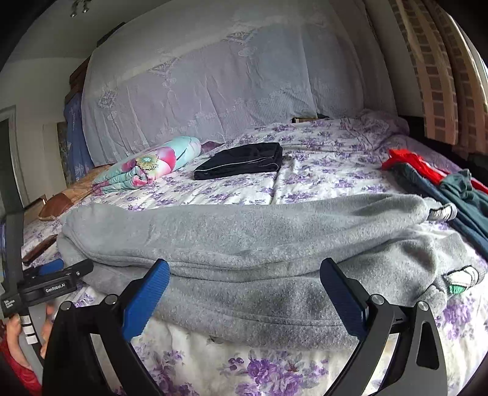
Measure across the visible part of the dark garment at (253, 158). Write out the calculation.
Physical size ≈ 27.5 cm
Edge pixels: (201, 164), (282, 155)
Apparent size = √((282 − 201)² + (164 − 155)²) = 81 px
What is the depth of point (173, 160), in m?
0.714
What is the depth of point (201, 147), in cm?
94.6
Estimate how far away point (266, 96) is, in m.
0.735
